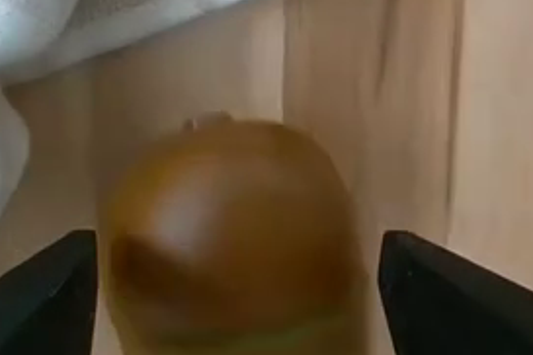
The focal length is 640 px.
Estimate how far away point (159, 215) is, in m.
0.119
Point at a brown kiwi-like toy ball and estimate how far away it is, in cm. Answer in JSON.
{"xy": [231, 307], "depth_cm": 11.8}
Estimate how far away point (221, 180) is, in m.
0.119
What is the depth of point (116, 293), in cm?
12.5
